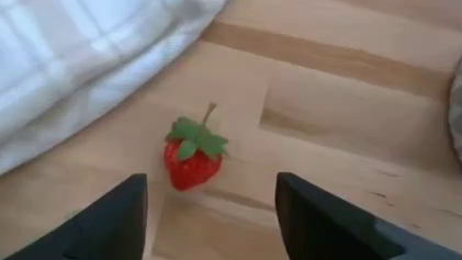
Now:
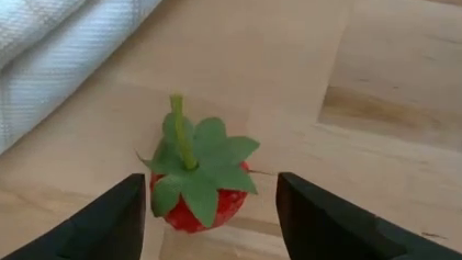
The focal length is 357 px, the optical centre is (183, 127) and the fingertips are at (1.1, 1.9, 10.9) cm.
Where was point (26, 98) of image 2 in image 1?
[98, 99]
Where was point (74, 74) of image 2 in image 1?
[126, 89]
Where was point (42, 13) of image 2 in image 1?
[118, 53]
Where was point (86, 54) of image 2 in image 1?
[135, 78]
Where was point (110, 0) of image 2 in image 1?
[152, 52]
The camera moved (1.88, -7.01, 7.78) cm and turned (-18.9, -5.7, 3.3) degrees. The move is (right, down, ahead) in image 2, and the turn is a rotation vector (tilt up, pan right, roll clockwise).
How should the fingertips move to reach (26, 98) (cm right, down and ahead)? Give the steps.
Match in image 1: (98, 99)
Lens distortion: small
With the camera's turn undone = (98, 99) rotated by (18.9, 5.7, -3.3) degrees = (125, -21)
Shift in y = -21 - 98 = -119 px
Pixels from centre = -21 - 127 = -148 px
Depth = (focal length * move down - pixels from centre * move ahead) / shift = (357 * (-7.01) - (-148) * 7.78) / (-119) = (-2502.57 - (-1151.44)) / (-119) = -1351.13 / (-119) = 11.4 cm
Right of the camera = (x - centre x) * depth / focal length = (26 - 183) * 11.4 / 357 = -5.0 cm
Down from the camera = (y - centre y) * depth / focal length = (98 - 127) * 11.4 / 357 = -0.9 cm
Offset = (right, down, depth) - fingertips = (-5.0, -0.9, 11.4) - (1.1, 1.9, 10.9) = (-6.1, -2.8, 0.5) cm
Between the fingers? no
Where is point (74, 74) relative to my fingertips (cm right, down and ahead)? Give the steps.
Match in image 1: (126, 89)
Lens distortion: small
With the camera's turn undone = (126, 89) rotated by (18.9, 5.7, -3.3) degrees = (153, -35)
Shift in y = -35 - 74 = -109 px
Pixels from centre = -35 - 127 = -162 px
Depth = (focal length * move down - pixels from centre * move ahead) / shift = (357 * (-7.01) - (-162) * 7.78) / (-109) = (-2502.57 - (-1260.36)) / (-109) = -1242.21 / (-109) = 11.4 cm
Right of the camera = (x - centre x) * depth / focal length = (74 - 183) * 11.4 / 357 = -3.5 cm
Down from the camera = (y - centre y) * depth / focal length = (74 - 127) * 11.4 / 357 = -1.7 cm
Offset = (right, down, depth) - fingertips = (-3.5, -1.7, 11.4) - (1.1, 1.9, 10.9) = (-4.6, -3.6, 0.5) cm
Between the fingers? no
